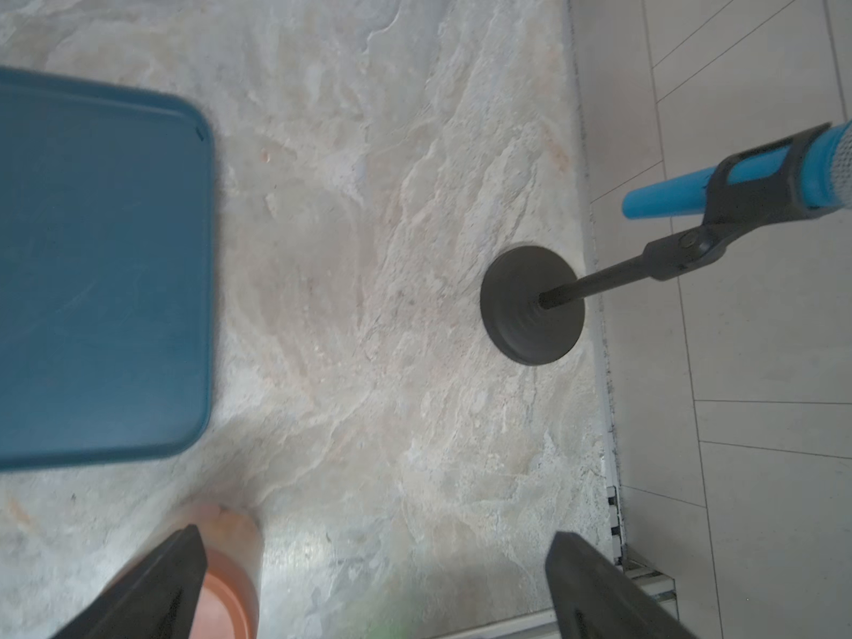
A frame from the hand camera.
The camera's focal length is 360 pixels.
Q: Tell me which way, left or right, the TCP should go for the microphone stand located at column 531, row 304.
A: Right
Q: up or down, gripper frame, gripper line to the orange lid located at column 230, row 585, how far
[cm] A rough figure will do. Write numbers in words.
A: Down by eleven centimetres
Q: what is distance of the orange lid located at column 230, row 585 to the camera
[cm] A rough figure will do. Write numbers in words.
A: Twenty centimetres
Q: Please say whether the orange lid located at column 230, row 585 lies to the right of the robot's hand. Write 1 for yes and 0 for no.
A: 0
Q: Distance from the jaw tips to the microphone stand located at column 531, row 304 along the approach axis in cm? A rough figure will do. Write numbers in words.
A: Twenty-eight centimetres
